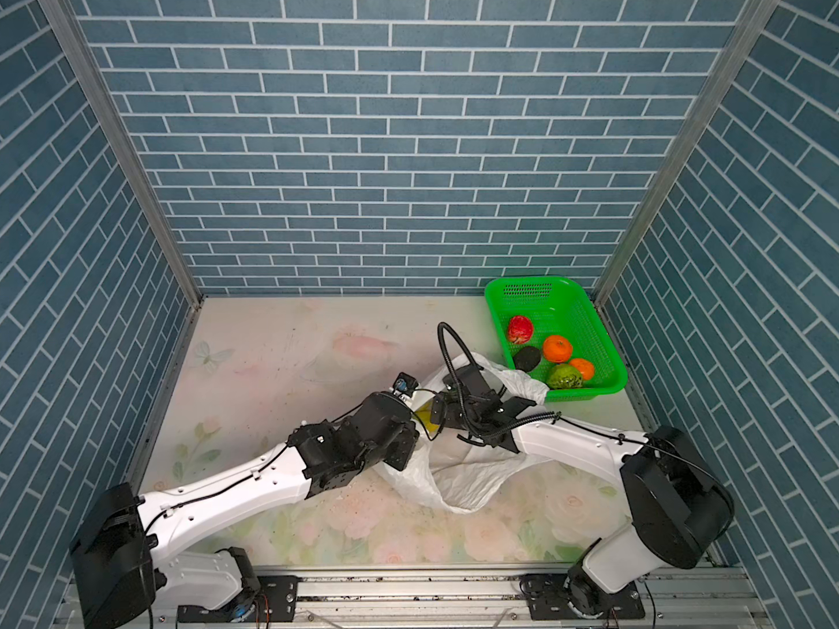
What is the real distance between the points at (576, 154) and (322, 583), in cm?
103.4
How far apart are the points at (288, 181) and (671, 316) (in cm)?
94.4
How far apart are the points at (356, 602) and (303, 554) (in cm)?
12.7
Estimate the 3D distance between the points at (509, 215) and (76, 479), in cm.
109.3
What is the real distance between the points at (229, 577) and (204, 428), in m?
0.431
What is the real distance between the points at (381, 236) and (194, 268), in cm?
53.9
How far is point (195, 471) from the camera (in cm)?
90.7
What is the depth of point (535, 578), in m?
0.768
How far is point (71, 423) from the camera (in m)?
0.773
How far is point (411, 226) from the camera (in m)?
1.094
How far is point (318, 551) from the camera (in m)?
0.806
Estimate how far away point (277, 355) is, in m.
1.114
